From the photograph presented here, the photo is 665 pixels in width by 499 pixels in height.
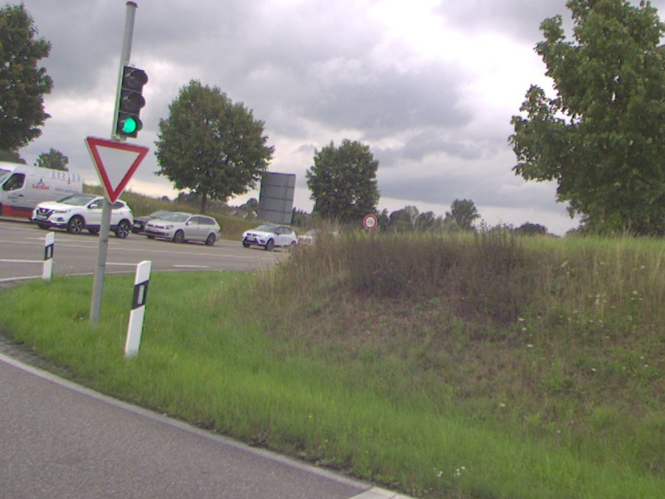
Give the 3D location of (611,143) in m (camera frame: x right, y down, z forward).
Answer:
(5.85, -2.13, 14.77)

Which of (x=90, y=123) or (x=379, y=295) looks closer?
(x=90, y=123)

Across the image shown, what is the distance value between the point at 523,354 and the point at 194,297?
682 cm

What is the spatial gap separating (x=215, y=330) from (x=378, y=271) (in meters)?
2.39

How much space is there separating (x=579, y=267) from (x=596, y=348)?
153cm

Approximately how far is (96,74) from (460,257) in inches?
208

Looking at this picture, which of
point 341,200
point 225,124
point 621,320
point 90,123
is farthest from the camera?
point 341,200

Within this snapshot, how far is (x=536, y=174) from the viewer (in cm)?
1537

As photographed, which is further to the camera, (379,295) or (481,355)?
(379,295)

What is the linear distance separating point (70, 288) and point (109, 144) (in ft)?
13.2

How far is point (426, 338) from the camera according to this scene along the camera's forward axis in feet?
29.0

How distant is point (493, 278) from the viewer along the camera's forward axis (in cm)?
905

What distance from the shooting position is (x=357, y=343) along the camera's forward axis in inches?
357

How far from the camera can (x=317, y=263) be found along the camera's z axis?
11.9 metres

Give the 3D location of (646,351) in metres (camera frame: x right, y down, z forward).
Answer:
(3.41, 1.07, 7.65)

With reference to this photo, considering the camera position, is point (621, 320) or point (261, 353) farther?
point (261, 353)

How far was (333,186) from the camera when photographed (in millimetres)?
72391

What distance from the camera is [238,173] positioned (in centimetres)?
5612

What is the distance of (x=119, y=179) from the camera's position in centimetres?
912

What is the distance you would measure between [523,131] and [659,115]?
11.7 ft

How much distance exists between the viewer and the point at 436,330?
29.2 ft

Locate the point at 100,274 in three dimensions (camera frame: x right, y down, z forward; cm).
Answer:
(-454, 48, 1473)

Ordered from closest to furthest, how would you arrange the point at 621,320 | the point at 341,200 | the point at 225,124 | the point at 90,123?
the point at 621,320, the point at 90,123, the point at 225,124, the point at 341,200
